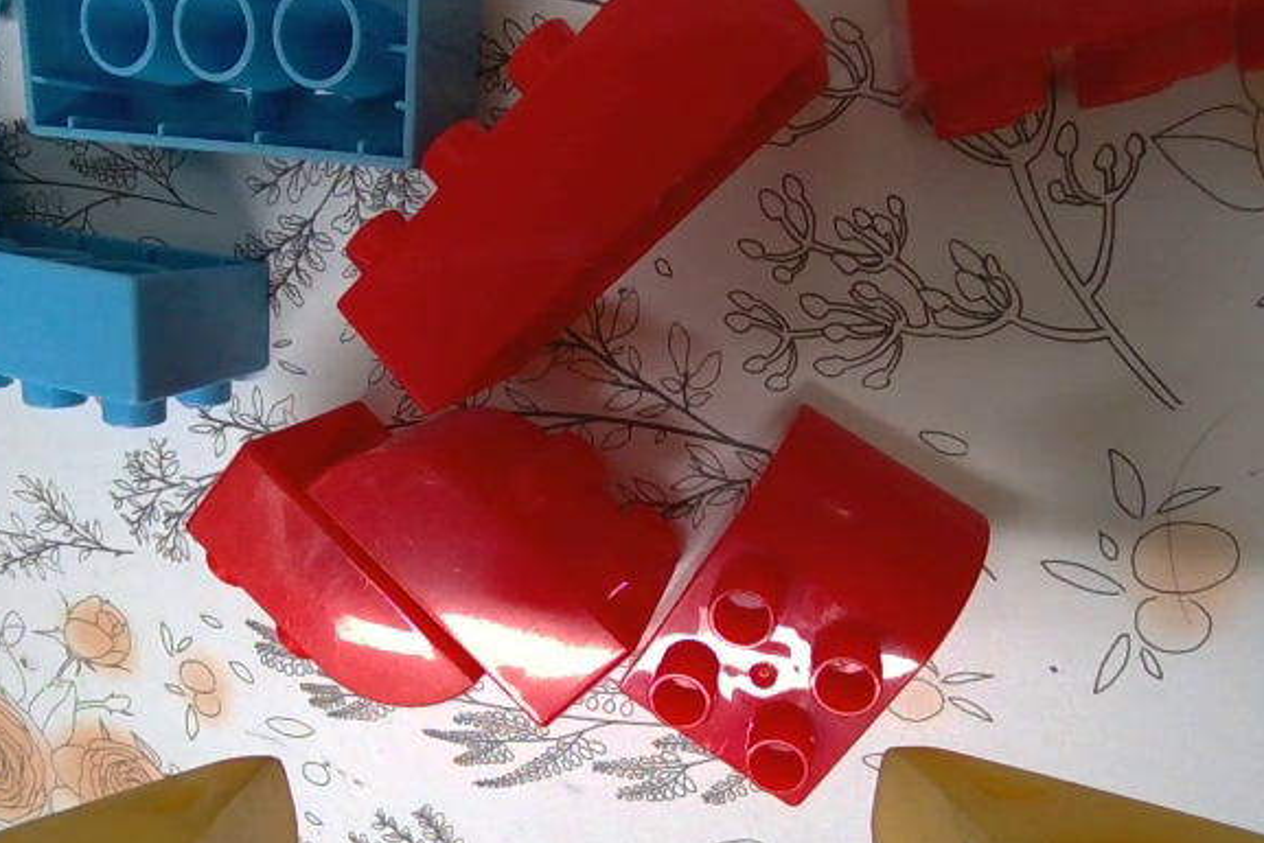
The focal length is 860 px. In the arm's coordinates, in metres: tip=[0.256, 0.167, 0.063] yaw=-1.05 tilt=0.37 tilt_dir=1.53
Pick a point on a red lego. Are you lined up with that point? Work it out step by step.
Red lego: at (833, 587)
Spot straight below the gripper: (650, 664)
Offset right in the image ≈ 0.024 m
Offset up in the image ≈ 0.012 m
Image right, in the arm's axes = (cos(yaw), sin(yaw)) = (cos(-1.05), sin(-1.05)) = (0.498, -0.867)
Image up, in the arm's axes = (-sin(yaw), cos(yaw)) = (0.867, 0.498)
Move = offset right · image right + offset up · image up = 0.024 · (0.498, -0.867) + 0.012 · (0.867, 0.498) = (0.022, -0.015) m
Target = tip + move = (0.256, 0.167) + (0.022, -0.015) = (0.278, 0.152) m
Length of the move = √(0.022² + (-0.015)²) = 0.027 m
Lined up (within 0.02 m)? 0.027 ≥ 0.02, so no
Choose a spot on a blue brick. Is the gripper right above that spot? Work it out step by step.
Blue brick: at (132, 325)
Spot straight below the gripper: (650, 664)
Offset right in the image ≈ -0.072 m
Offset up in the image ≈ 0.048 m
Image right, in the arm's axes = (cos(yaw), sin(yaw)) = (cos(-1.05), sin(-1.05)) = (0.498, -0.867)
Image up, in the arm's axes = (-sin(yaw), cos(yaw)) = (0.867, 0.498)
Move = offset right · image right + offset up · image up = -0.072 · (0.498, -0.867) + 0.048 · (0.867, 0.498) = (0.006, 0.086) m
Target = tip + move = (0.256, 0.167) + (0.006, 0.086) = (0.262, 0.253) m
Length of the move = √(0.006² + 0.086²) = 0.086 m
Lined up (within 0.02 m)? 0.086 ≥ 0.02, so no
